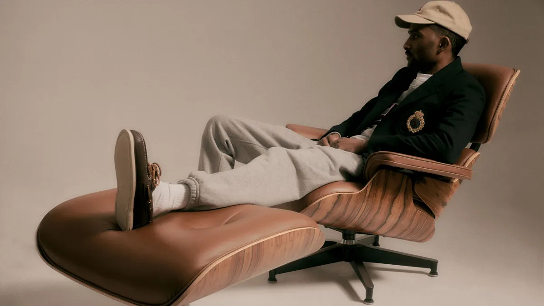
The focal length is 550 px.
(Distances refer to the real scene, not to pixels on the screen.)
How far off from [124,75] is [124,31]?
0.92 feet

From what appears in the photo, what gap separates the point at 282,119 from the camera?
3.66 metres

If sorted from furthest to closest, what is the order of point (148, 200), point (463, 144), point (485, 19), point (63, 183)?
point (485, 19) → point (63, 183) → point (463, 144) → point (148, 200)

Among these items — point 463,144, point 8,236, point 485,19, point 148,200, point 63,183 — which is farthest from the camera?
point 485,19

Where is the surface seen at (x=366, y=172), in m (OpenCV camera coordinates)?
(0.33, 0.07, 1.92)

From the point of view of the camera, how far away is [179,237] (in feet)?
4.41

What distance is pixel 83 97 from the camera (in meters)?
3.39

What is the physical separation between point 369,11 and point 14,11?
2275 millimetres

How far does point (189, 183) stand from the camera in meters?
1.60

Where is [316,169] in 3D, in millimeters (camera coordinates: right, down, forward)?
(152, 57, 1854)

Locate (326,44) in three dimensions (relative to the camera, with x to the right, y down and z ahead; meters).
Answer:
(0.37, -0.74, 3.72)

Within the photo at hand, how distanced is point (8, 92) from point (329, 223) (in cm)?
234

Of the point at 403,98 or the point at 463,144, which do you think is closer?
the point at 463,144

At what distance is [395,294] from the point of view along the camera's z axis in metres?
2.10

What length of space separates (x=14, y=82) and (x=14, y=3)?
485 millimetres

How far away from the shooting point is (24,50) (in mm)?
3332

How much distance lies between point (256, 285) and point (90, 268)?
92 cm

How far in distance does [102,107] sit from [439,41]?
2.11m

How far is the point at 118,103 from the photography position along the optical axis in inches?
135

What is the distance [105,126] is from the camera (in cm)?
338

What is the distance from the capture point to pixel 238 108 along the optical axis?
142 inches

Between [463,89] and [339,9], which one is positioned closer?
[463,89]

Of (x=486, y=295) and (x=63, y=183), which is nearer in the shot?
(x=486, y=295)
